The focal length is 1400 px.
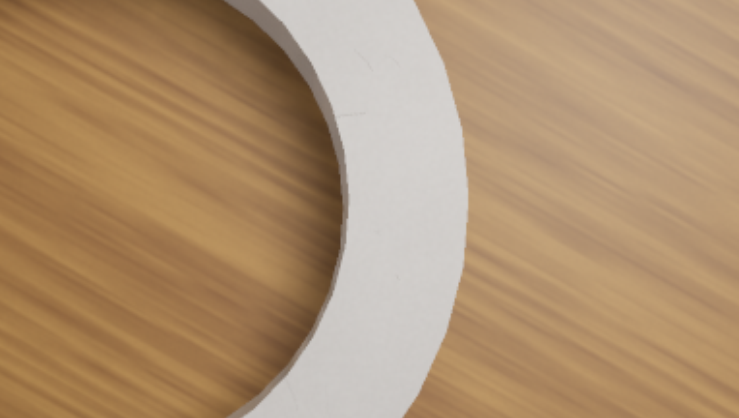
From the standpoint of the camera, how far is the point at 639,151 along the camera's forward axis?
0.222 metres

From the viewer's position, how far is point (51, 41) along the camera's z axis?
0.218 meters

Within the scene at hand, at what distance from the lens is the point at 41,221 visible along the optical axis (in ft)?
0.712

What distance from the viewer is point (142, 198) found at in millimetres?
218

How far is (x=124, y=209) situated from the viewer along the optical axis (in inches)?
8.57

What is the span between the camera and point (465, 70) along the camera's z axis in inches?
8.73

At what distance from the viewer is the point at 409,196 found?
0.643 feet

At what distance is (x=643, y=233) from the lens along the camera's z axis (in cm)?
22.2
